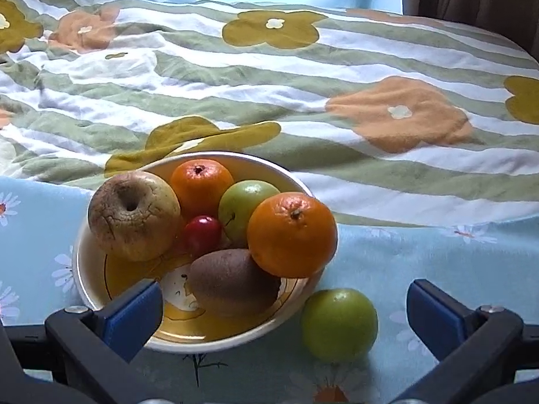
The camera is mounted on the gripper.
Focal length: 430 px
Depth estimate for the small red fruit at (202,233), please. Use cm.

33.1

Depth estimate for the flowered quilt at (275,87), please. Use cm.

91.1

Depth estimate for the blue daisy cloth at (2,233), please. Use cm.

36.7

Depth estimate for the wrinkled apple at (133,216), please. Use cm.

30.3

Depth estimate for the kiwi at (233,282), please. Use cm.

29.1

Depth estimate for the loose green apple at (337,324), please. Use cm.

26.1

